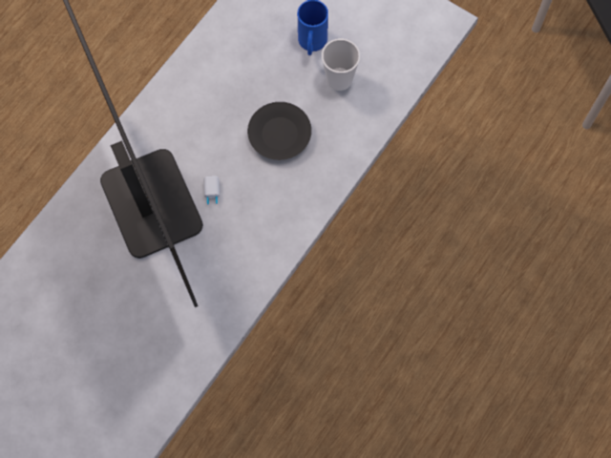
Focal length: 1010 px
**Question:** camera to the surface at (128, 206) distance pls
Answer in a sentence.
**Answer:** The camera sees the surface at (128, 206) at a depth of 2.20 m.

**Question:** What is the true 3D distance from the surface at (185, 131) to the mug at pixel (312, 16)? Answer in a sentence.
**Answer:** The distance from the surface at (185, 131) to the mug at pixel (312, 16) is 0.39 m.

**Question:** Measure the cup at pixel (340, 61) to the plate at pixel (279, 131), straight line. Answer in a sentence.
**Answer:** The actual distance between the cup at pixel (340, 61) and the plate at pixel (279, 131) is close to 0.21 m.

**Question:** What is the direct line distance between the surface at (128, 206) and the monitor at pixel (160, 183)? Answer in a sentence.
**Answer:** Between the surface at (128, 206) and the monitor at pixel (160, 183), the distance is 0.09 m.

